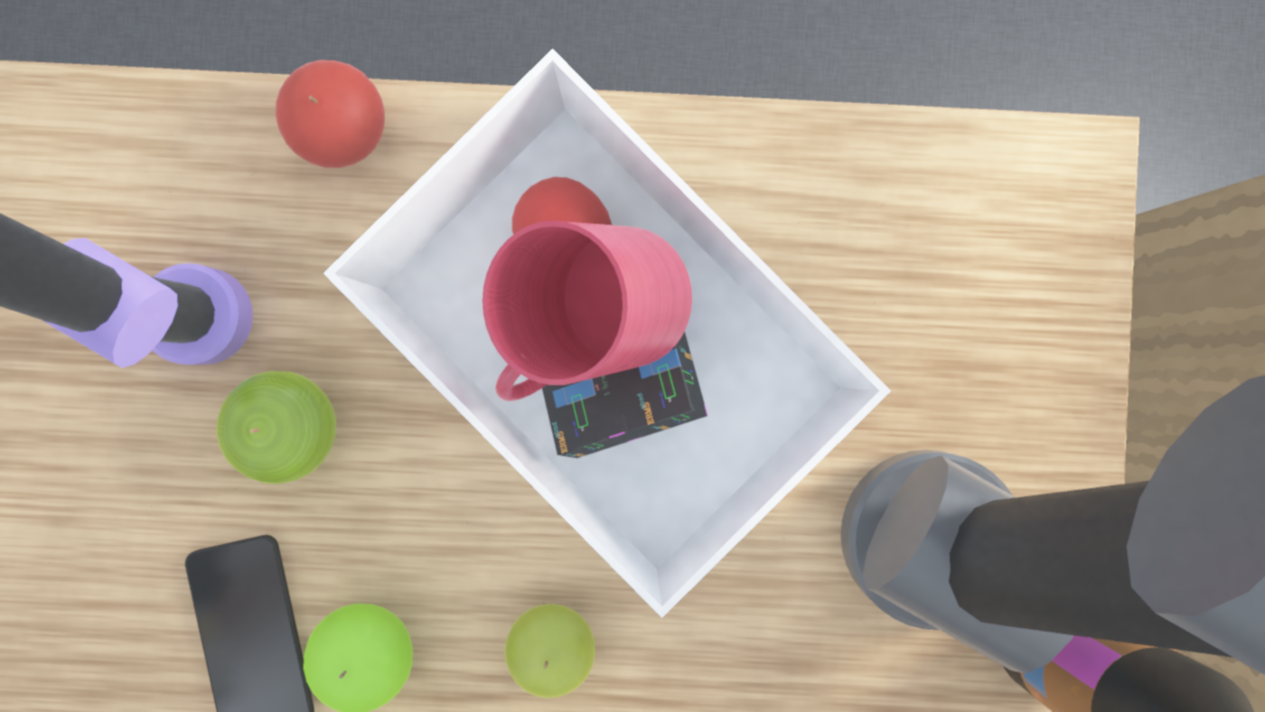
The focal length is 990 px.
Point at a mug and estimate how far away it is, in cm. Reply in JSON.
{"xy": [579, 303], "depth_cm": 65.3}
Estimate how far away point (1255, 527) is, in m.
0.315
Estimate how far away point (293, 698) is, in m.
0.726
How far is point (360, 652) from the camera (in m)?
0.669
